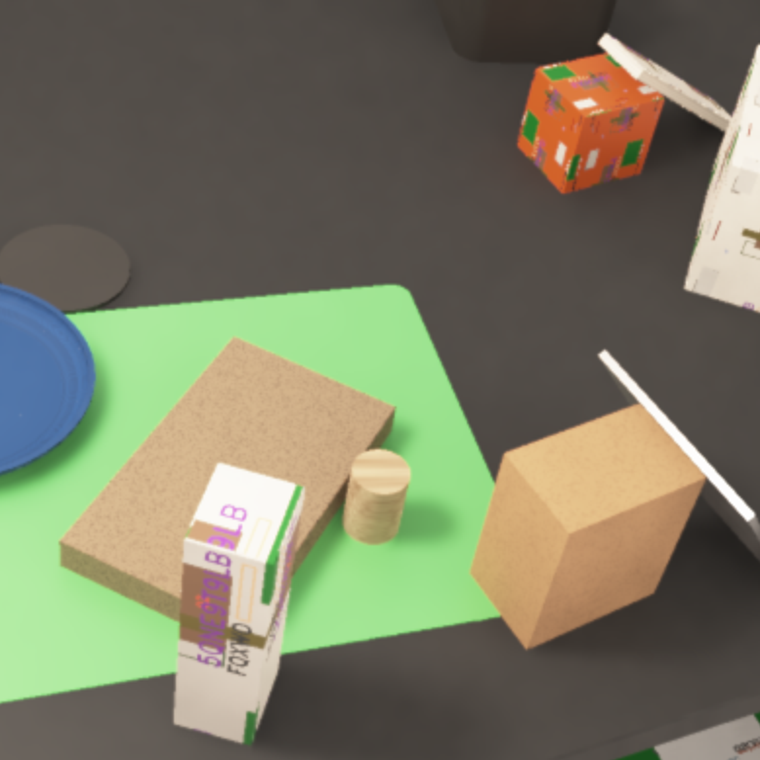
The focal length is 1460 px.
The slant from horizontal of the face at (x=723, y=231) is 90 deg.
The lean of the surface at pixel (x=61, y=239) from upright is 90 deg.
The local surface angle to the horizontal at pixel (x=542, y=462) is 0 deg.
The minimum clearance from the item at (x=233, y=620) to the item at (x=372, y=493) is 11.7 cm.
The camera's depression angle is 44 deg.
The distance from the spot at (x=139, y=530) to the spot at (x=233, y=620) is 16.8 cm.
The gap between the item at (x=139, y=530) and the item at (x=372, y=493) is 0.5 cm.
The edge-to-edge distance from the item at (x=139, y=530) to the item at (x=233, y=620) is 0.6 cm.
